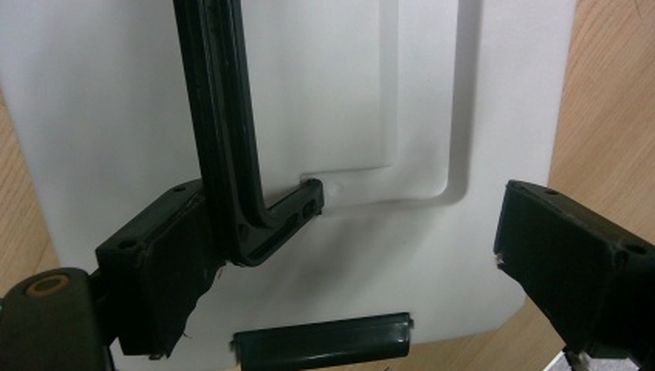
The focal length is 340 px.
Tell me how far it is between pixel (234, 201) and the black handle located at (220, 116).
0.7in
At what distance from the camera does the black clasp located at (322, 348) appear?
5.3in
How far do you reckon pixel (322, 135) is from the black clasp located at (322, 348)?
3.3in
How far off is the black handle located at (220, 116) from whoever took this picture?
2.7in
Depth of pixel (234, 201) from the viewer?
2.9in
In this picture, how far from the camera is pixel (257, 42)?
4.1in
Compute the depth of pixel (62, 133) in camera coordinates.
4.1in
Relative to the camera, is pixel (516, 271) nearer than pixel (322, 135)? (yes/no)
yes
